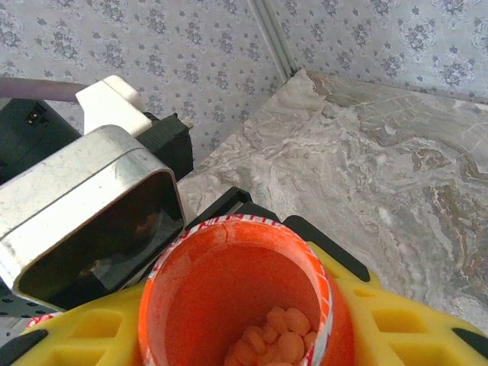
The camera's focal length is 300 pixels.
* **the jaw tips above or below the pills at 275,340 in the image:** above
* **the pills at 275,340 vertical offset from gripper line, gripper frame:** 0.8 in down
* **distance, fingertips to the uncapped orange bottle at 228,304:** 0.4 in
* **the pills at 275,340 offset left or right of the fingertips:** 0.4 in right
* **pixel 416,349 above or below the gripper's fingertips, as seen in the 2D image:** below
